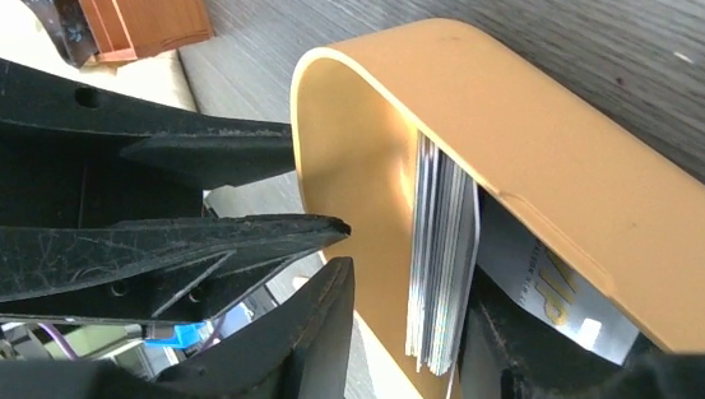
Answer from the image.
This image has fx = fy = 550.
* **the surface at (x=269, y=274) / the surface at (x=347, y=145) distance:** 57 mm.
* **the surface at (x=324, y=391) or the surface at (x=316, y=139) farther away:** The surface at (x=316, y=139).
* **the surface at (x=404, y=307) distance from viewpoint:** 189 mm.
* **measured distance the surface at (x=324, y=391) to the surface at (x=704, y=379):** 72 mm.
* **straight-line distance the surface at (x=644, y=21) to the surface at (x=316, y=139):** 102 mm.
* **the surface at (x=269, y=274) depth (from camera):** 205 mm.
